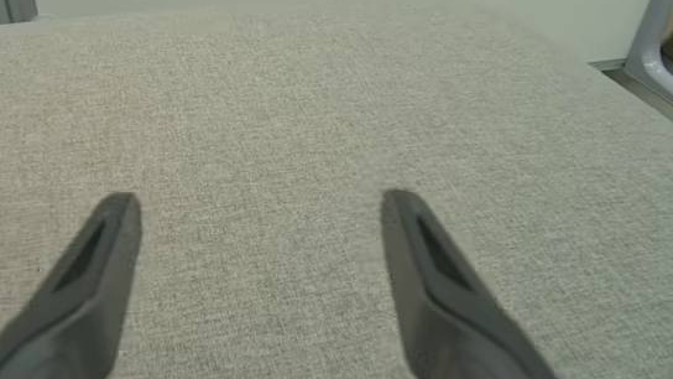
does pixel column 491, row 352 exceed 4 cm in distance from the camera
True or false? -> True.
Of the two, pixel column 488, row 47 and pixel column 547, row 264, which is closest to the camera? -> The nearer one is pixel column 547, row 264.
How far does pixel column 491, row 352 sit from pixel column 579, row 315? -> Just about 16.7 cm.
